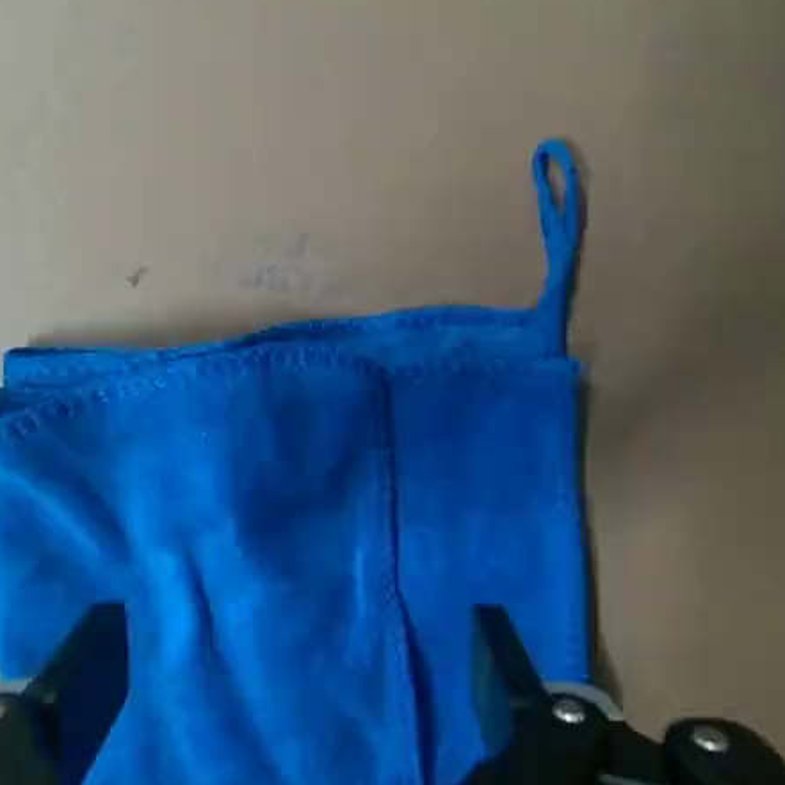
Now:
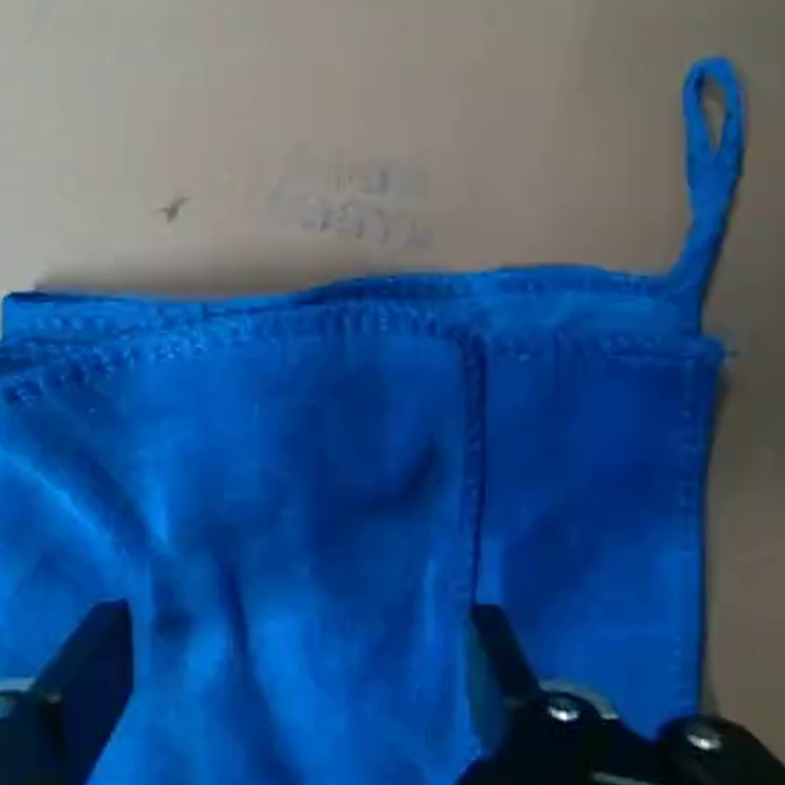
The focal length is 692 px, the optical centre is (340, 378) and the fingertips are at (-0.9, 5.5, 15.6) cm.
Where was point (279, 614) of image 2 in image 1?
[236, 600]
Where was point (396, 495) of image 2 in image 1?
[323, 496]
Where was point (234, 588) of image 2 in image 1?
[199, 580]
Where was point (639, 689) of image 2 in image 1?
[538, 651]
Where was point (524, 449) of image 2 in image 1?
[427, 454]
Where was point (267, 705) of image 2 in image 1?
[231, 677]
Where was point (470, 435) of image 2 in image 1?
[380, 444]
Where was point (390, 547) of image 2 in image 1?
[322, 539]
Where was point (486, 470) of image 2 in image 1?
[397, 473]
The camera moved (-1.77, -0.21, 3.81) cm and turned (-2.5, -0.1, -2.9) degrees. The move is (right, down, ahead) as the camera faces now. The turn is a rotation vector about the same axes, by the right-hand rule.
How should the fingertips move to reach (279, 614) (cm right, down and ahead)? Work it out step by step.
Match in image 1: (236, 600)
Lens distortion: small
With the camera's turn undone = (236, 600) rotated by (2.5, 0.1, 2.9) degrees = (228, 562)
Shift in y = 562 - 614 = -52 px
Pixels from centre = 562 - 378 = 184 px
Depth = (focal length · move down - pixels from centre · move ahead) / shift = (692 · (-0.21) - 184 · 3.81) / (-52) = (-145.32 - 701.04) / (-52) = -846.36 / (-52) = 16.3 cm
Right of the camera = (x - centre x) · depth / focal length = (279 - 340) · 16.3 / 692 = -1.4 cm
Down from the camera = (y - centre y) · depth / focal length = (614 - 378) · 16.3 / 692 = 5.6 cm
Offset = (right, down, depth) - fingertips = (-1.4, 5.6, 16.3) - (-0.9, 5.5, 15.6) = (-0.5, 0.1, 0.7) cm
Between the fingers? maybe
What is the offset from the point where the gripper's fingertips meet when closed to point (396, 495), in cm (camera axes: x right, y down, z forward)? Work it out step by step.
Match in image 1: (323, 496)
Lens distortion: small
With the camera's turn undone = (323, 496) rotated by (2.5, 0.1, 2.9) degrees = (319, 464)
Shift in x = 319 - 396 = -77 px
Pixels from centre = 319 - 340 = -21 px
Depth = (focal length · move right - pixels from centre · move ahead) / shift = (692 · (-1.77) - (-21) · 3.81) / (-77) = (-1224.84 - (-80.01)) / (-77) = -1144.83 / (-77) = 14.9 cm
Right of the camera = (x - centre x) · depth / focal length = (396 - 340) · 14.9 / 692 = 1.2 cm
Down from the camera = (y - centre y) · depth / focal length = (495 - 378) · 14.9 / 692 = 2.5 cm
Offset = (right, down, depth) - fingertips = (1.2, 2.5, 14.9) - (-0.9, 5.5, 15.6) = (2.1, -3.0, -0.7) cm
Between the fingers? no
